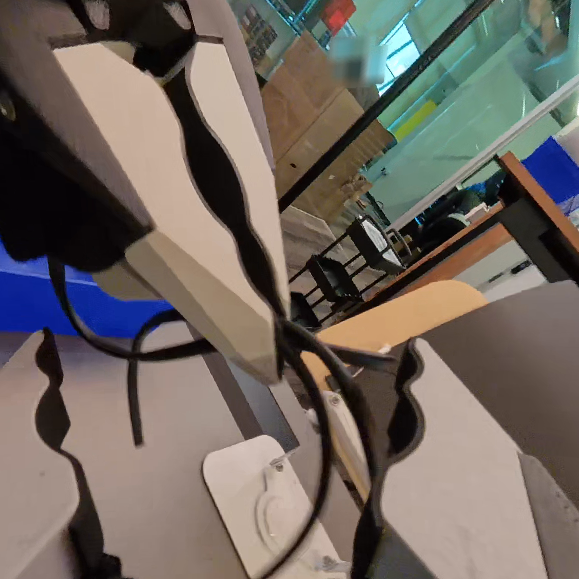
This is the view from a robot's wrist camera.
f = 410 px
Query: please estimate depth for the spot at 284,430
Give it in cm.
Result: 62.1 centimetres
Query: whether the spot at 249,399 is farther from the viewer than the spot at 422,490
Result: Yes
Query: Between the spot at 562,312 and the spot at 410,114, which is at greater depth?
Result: The spot at 410,114
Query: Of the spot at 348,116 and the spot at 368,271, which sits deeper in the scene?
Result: The spot at 368,271
